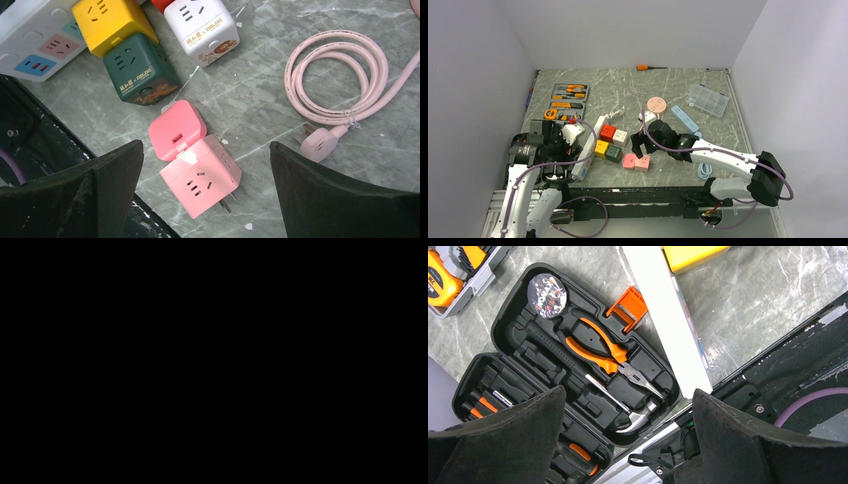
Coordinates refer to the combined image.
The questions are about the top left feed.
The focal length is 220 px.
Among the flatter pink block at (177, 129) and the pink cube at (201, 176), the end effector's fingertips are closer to the pink cube.
